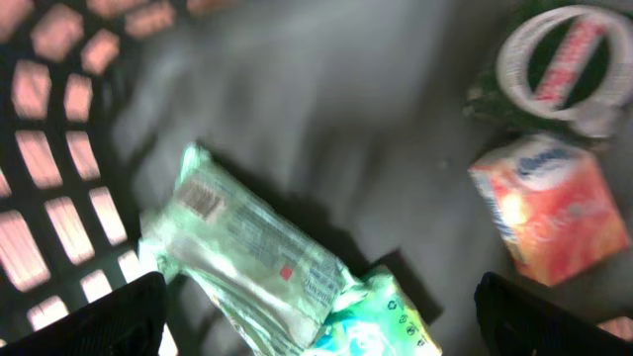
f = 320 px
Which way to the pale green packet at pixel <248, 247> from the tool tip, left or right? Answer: left
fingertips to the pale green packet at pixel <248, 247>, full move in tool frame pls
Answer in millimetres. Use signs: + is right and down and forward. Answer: -34, 28, 56
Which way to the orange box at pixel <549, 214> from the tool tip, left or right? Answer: right
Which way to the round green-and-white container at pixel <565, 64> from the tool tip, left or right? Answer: right
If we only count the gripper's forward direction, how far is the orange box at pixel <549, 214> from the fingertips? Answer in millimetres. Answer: 67
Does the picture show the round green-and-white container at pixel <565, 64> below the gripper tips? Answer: No.
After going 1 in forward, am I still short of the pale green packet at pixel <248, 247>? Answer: Yes.
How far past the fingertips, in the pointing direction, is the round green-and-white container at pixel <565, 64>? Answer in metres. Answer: 0.09
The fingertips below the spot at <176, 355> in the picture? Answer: No.
